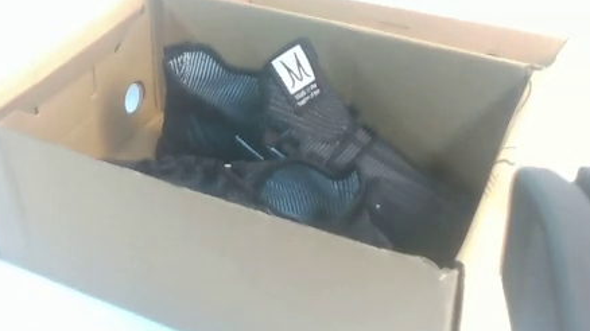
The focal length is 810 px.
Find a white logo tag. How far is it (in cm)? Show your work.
Location: (294, 69)
Endpoints: (285, 53), (304, 86)
Apparent size = √((304 − 285)² + (86 − 53)²) = 38 px
Actual size ≈ 2.7 cm
Depth = focal length × actual size ÷ apparent size = 810 × 2.7 ÷ 38 = 57.6 cm
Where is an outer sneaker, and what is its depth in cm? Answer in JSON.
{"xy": [279, 111], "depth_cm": 56.2}
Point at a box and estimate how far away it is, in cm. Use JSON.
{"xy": [314, 304], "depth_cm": 44.0}
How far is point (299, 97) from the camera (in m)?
0.564
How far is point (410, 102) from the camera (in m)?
0.603
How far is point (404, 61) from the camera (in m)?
0.591
